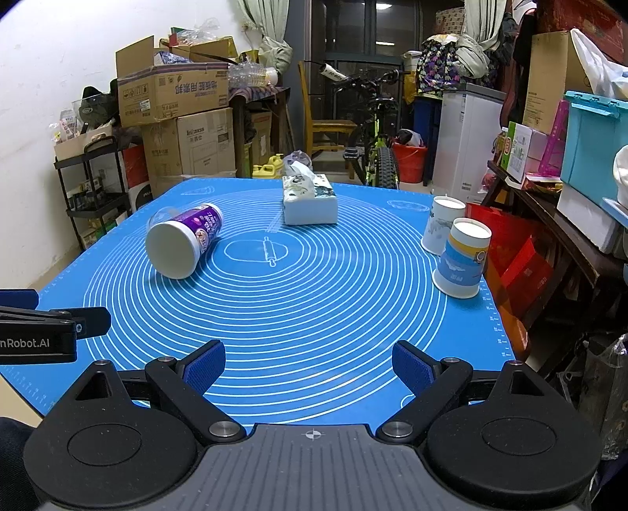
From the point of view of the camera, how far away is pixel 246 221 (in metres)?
0.508

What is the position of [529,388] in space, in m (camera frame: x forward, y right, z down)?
(0.068, 0.068, 0.035)

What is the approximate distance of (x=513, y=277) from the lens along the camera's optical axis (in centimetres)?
74.5

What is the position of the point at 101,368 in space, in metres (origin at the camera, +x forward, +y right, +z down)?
(0.073, -0.067, 0.029)

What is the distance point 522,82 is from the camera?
0.773m

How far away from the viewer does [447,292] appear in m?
0.346

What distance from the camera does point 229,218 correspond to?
52.4 cm

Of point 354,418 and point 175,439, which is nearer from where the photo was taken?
point 175,439

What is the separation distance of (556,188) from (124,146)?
169.6 centimetres

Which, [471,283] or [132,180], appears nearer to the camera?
[471,283]

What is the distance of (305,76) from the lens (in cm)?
174.1

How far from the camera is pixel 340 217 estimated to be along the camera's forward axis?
1.722 feet

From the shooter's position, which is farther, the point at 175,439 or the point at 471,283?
the point at 471,283

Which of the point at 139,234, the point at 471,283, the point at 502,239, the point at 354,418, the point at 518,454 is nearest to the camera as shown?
the point at 518,454

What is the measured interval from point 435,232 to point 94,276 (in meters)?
0.532

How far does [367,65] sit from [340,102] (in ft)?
1.728

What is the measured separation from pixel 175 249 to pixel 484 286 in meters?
0.418

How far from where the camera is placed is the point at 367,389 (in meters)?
0.241

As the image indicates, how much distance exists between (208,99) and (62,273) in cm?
104.9

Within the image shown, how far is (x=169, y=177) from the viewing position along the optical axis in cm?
111.3

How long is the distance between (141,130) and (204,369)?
1.332 meters

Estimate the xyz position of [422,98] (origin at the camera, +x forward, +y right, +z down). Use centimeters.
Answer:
(184.3, 84.6, -136.9)

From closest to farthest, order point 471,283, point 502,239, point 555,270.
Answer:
point 471,283
point 555,270
point 502,239
